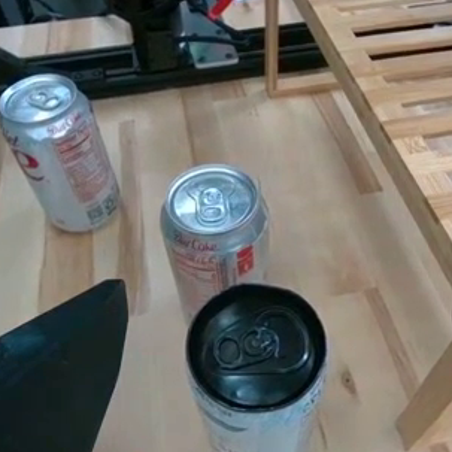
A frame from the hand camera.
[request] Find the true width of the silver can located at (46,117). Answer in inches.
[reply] ~2.5 inches
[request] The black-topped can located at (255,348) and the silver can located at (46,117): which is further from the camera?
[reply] the silver can
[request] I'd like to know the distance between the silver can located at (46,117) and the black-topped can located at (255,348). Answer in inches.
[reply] ~9.5 inches
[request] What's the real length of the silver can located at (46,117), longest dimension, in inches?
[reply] ~5.1 inches
